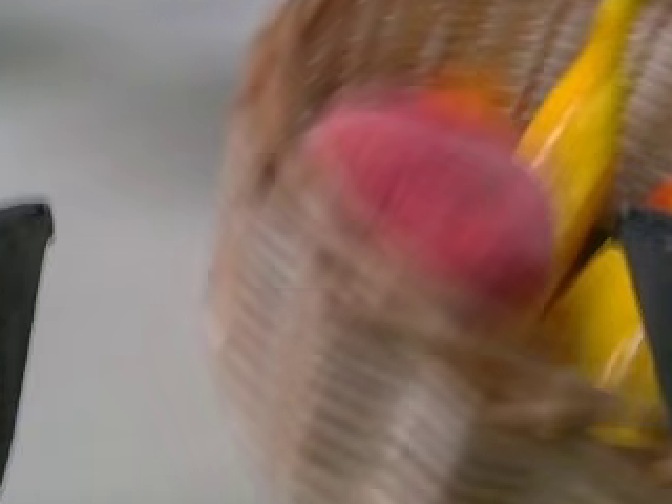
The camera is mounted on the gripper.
Question: Is the surface at column 479, row 99 or the surface at column 666, row 261 the nearer one?
Answer: the surface at column 666, row 261

Question: What is the Euclidean distance between the surface at column 248, row 362 and the surface at column 479, row 99, in centimeters? No need to be exact.
Answer: about 14 cm

Question: Tell me the distance between the camera and the surface at column 248, row 362. Measure in centimeters. No need to be exact.
Answer: about 22 cm

Question: If you measured straight from the surface at column 423, row 479 to the surface at column 330, row 326 with a ruler, what would you get, in centimeters? No need to be exact.
Answer: about 4 cm

Question: Compare the depth of the surface at column 330, row 326 and the surface at column 259, row 341; which is closer to the camera?
Answer: the surface at column 330, row 326

Question: What's the as-the-crow-flies distance from the surface at column 362, row 469 to the surface at column 666, row 261, in centimeters? No need to be exact.
Answer: about 11 cm

Question: Please verify whether the lens is less than 8.5 cm from the surface at column 362, row 469.
Answer: no

Question: What is the depth value of the surface at column 423, row 479, in centimeters? No need to be exact.
Answer: about 18 cm

